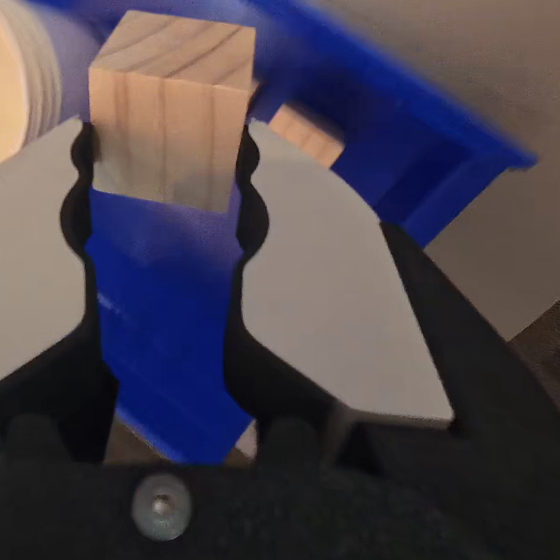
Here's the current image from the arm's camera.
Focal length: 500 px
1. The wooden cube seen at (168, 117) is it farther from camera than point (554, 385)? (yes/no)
No
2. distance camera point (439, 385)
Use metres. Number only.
0.076
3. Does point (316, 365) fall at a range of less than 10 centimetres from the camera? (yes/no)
Yes
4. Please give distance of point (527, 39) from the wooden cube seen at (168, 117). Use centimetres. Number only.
22.7
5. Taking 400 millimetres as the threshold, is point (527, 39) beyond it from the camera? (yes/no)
No
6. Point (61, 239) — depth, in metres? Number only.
0.080
